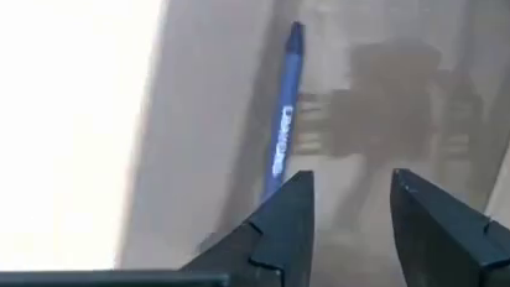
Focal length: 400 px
[request] Would you say the blue crayon at column 284, row 119 is less than 20 centimeters from the gripper's fingertips? (yes/no)
[reply] yes
